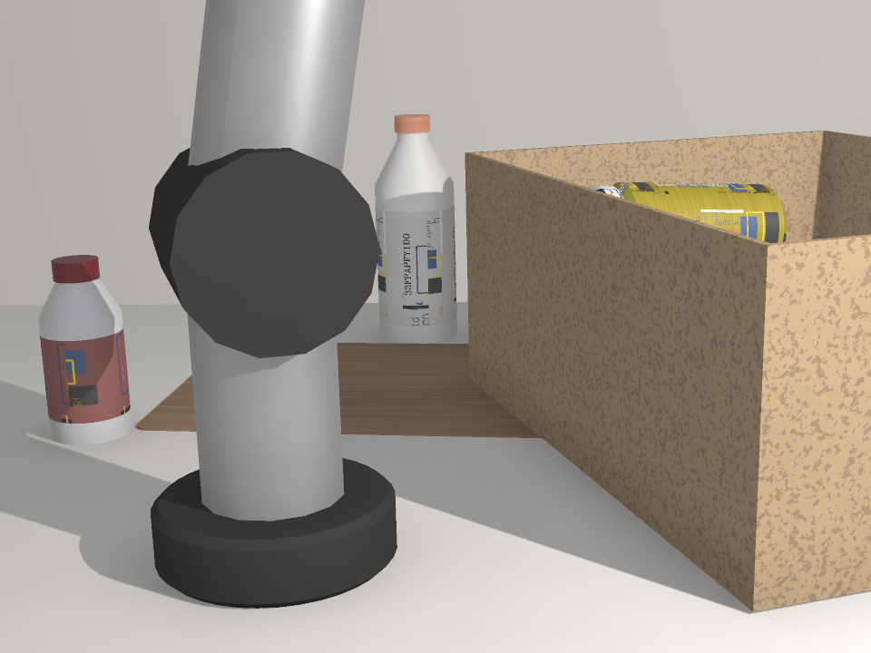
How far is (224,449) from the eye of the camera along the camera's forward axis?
1.956 ft

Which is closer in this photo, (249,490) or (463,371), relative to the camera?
(249,490)

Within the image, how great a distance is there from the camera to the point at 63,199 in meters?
4.084

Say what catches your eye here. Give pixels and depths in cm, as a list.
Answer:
- bottle (83, 355): 80.5 cm

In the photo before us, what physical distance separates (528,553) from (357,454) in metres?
0.182

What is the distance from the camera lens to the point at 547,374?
78.3 centimetres

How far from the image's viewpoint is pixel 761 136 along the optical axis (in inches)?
37.83

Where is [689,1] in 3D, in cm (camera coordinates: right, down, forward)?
(65.5, -84.0, 320.8)

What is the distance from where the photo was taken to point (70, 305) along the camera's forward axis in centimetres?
80.2

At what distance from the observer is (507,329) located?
84.6 cm

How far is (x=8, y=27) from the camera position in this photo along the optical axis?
4.001m

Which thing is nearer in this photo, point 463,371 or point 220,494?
point 220,494

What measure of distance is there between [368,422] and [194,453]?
0.394ft

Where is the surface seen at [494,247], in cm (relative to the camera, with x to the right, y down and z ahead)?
(4.1, -5.5, 85.4)

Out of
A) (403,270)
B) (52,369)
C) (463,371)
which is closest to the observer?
(52,369)

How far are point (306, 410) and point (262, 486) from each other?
42mm

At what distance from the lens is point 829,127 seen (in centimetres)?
315.6

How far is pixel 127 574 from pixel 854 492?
0.356 meters
